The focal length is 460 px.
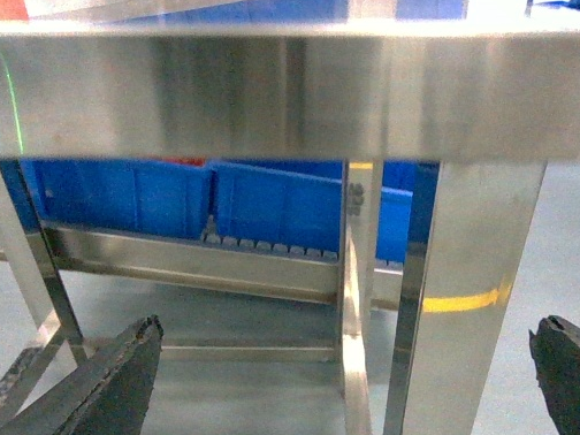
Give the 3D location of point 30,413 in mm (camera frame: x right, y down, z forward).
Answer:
(-42, 32, 74)

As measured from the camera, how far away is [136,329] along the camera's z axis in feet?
0.31

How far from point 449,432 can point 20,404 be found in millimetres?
792

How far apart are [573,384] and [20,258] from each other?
906mm

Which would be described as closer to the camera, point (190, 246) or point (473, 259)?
point (473, 259)

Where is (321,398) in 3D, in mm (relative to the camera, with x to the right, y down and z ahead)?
(67, 384, 964)

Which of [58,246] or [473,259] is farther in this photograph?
[58,246]

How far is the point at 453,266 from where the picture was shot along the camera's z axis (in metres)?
0.19

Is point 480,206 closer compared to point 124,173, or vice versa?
point 480,206

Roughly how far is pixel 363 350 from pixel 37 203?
27.57 inches

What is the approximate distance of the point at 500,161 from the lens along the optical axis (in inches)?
6.06

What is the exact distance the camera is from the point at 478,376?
213 millimetres

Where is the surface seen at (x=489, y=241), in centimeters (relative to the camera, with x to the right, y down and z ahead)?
(7.9, 0.9, 18.0)

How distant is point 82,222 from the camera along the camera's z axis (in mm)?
954

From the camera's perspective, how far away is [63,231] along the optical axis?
91.6cm

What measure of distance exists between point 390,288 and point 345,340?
0.532ft

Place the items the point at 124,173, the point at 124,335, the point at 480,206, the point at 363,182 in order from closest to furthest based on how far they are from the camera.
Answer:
the point at 124,335, the point at 480,206, the point at 363,182, the point at 124,173

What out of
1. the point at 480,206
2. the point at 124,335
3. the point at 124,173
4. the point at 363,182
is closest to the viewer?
the point at 124,335

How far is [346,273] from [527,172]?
647 millimetres

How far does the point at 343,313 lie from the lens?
0.84m

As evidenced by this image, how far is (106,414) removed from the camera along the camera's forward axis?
82 millimetres

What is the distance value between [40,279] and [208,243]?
30.9cm

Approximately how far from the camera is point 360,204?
0.73 meters
